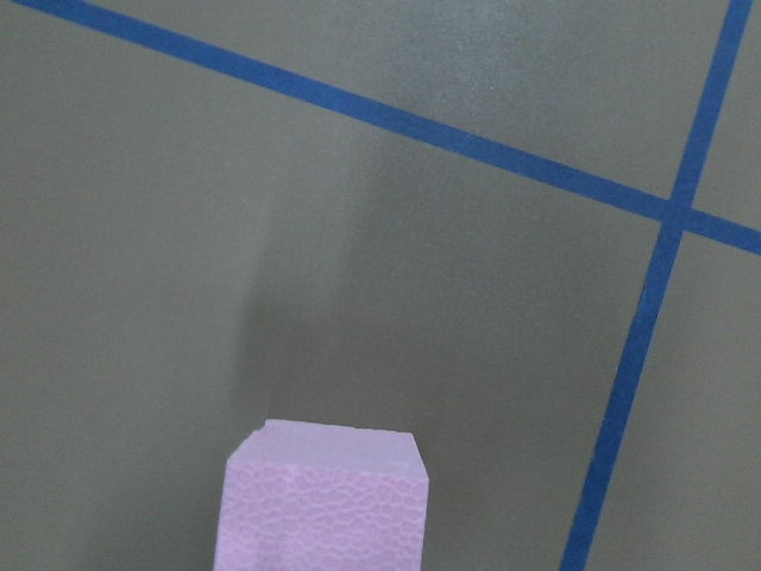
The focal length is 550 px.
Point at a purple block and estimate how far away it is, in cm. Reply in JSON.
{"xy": [321, 496], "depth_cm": 16.4}
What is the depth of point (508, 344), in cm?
23.2
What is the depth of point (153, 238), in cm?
22.8
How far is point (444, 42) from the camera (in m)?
0.237
